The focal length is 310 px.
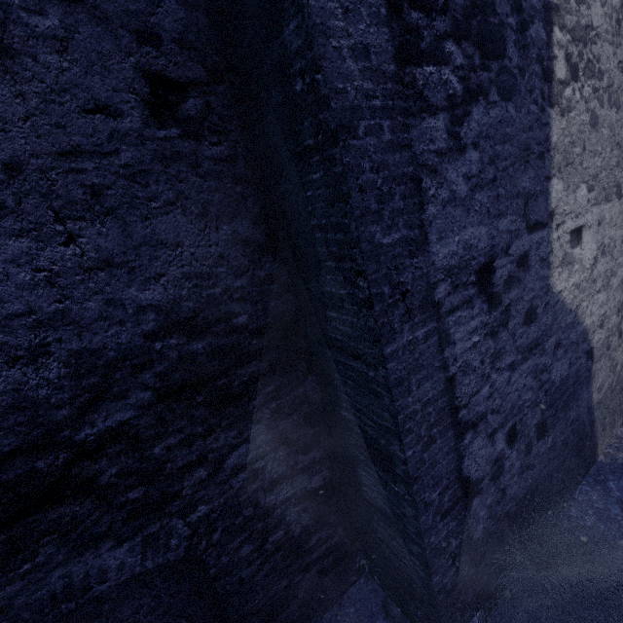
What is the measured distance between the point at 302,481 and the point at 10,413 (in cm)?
177

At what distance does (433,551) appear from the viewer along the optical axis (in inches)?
74.4

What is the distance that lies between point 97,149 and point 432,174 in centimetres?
168

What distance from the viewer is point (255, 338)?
2.01 m

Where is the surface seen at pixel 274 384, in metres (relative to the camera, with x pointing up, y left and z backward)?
(-0.50, 0.25, -2.12)

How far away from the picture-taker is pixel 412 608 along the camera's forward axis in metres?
2.27

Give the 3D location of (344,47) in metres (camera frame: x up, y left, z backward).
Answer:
(1.13, -0.14, -1.33)

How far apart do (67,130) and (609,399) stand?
507cm

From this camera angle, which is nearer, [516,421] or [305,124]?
[305,124]

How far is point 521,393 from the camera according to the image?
7.64ft

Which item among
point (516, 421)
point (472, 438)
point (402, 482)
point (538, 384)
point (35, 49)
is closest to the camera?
point (35, 49)

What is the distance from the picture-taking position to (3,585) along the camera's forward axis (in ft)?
4.65

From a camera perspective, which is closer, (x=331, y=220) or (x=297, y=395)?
(x=331, y=220)

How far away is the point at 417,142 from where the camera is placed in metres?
1.59

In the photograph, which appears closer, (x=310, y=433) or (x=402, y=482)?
(x=402, y=482)

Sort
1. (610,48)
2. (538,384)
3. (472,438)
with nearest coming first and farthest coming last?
(472,438)
(538,384)
(610,48)

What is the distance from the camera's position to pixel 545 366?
2510 millimetres

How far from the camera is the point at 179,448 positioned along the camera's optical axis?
1.80 metres

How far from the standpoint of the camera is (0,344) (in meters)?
1.35

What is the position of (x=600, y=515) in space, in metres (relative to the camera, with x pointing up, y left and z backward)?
(-1.81, -2.56, -2.76)

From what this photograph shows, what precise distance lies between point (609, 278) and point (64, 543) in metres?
4.73

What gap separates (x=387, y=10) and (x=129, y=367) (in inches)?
84.1

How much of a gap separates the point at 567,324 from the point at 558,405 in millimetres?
700
